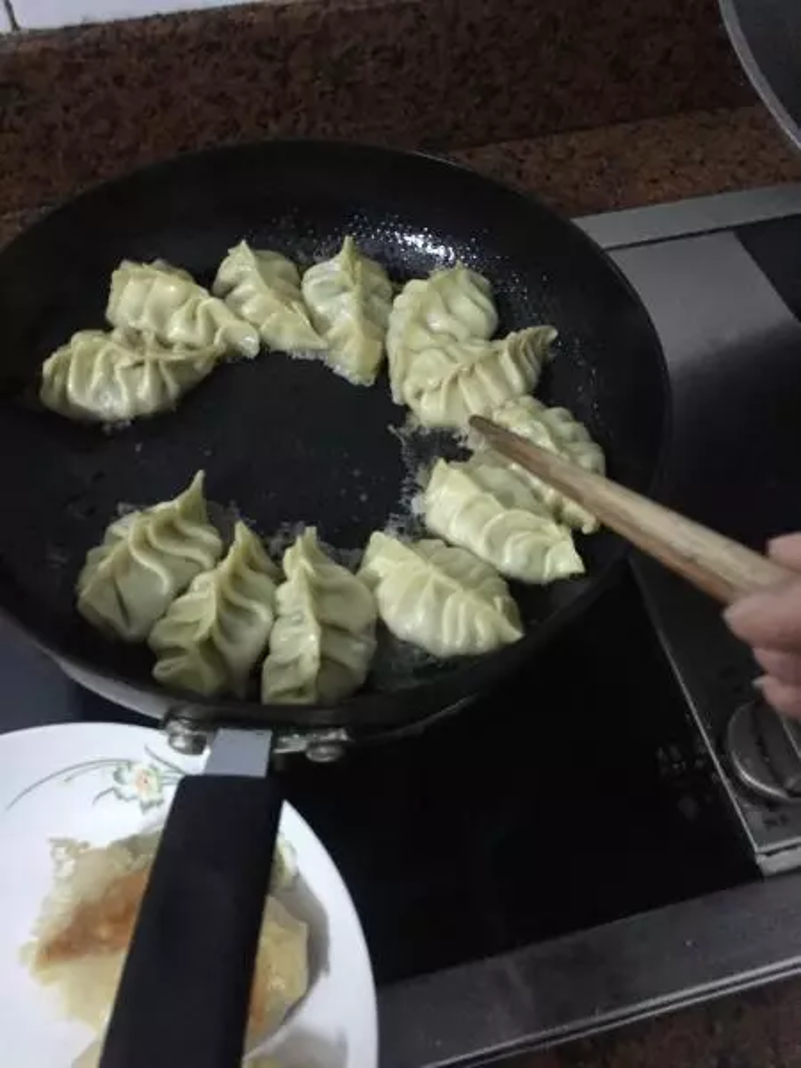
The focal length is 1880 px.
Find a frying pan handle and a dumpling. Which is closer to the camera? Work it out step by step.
Frying pan handle: pixel (196, 928), depth ~ 64.9 cm
Dumpling: pixel (120, 374), depth ~ 86.7 cm
Depths: 64.9 < 86.7
Answer: frying pan handle
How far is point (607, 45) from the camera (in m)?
1.022
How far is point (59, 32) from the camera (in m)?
0.935
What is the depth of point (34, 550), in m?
0.825
